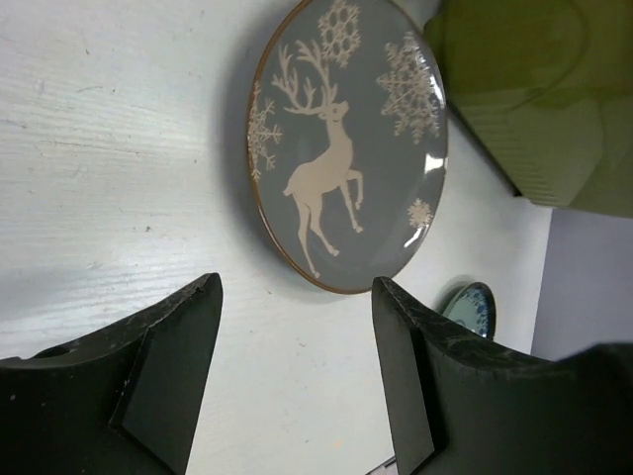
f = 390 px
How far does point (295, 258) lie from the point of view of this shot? Looks like 0.249 m.
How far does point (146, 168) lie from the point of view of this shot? Looks like 0.200 m.
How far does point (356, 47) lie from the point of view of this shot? Looks like 0.271 m.
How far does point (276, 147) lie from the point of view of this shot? Looks like 0.237 m.
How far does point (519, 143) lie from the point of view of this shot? Looks like 0.376 m.
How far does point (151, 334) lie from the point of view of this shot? Looks like 0.088 m.
